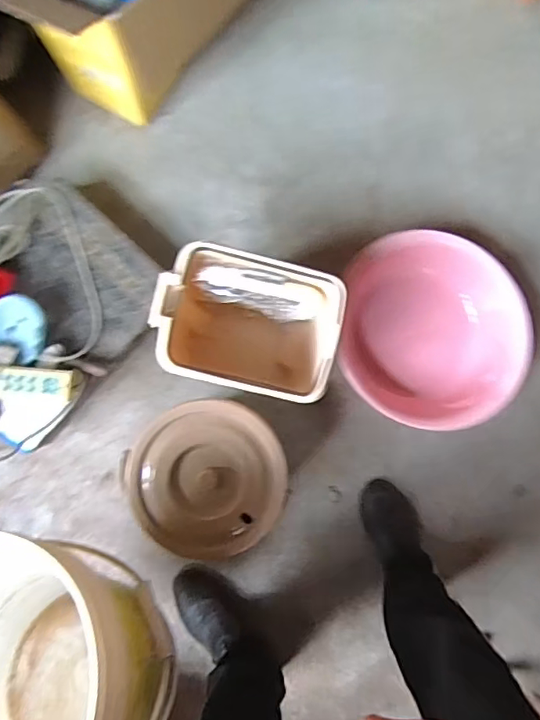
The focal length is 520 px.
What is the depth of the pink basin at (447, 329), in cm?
105.4
